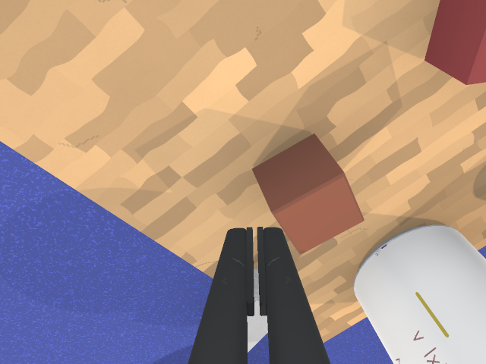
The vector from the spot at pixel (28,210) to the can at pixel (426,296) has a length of 186 mm.
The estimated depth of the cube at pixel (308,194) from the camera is 144 mm.
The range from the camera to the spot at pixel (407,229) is 223 mm.
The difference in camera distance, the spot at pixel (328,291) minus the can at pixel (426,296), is 52 mm.
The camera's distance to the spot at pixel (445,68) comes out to 145 mm.
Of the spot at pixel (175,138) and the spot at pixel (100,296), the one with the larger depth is the spot at pixel (100,296).
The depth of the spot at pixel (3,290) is 179 mm.
